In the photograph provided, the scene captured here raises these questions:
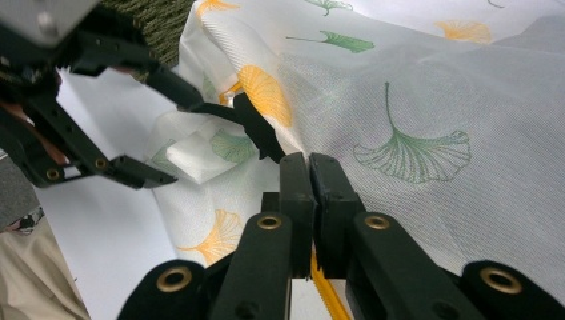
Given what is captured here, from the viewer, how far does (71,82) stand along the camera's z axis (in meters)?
0.337

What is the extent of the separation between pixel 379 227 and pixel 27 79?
0.177m

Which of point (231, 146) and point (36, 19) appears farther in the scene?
point (231, 146)

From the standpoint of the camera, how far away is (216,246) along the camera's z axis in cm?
21.3

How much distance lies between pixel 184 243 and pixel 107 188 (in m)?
0.098

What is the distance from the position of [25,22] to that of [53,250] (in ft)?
0.848

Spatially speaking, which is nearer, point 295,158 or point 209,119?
point 295,158

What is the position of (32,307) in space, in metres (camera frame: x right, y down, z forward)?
(-0.231, 0.137, 0.267)

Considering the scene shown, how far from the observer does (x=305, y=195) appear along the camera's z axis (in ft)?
0.263

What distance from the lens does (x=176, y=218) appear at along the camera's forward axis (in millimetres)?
230

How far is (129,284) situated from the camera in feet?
0.699

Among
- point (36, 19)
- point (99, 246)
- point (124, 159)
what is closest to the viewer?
point (36, 19)

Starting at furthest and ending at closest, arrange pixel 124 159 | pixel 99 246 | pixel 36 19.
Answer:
pixel 99 246 → pixel 124 159 → pixel 36 19

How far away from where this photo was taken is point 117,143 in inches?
11.07

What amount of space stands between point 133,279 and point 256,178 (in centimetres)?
11.8

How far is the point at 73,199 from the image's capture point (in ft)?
0.842

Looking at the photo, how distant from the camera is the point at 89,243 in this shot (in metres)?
0.233

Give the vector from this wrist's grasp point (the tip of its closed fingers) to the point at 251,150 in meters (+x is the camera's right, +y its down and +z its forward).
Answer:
(-0.035, -0.015, 0.131)

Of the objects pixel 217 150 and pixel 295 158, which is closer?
pixel 295 158

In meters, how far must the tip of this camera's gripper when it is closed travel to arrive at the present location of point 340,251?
0.038

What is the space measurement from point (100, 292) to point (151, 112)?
0.548 feet

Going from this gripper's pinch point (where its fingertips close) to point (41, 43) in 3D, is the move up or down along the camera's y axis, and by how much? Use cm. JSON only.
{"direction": "up", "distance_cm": 5.0}

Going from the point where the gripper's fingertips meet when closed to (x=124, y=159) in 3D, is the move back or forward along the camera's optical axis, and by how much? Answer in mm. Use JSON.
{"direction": "forward", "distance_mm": 71}

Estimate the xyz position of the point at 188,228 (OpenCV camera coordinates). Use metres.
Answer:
(-0.073, 0.054, 0.224)

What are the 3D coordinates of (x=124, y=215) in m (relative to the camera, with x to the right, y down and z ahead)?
(-0.132, 0.047, 0.242)

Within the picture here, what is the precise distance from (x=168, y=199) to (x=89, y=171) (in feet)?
0.252

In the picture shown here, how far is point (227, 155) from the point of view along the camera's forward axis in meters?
0.241
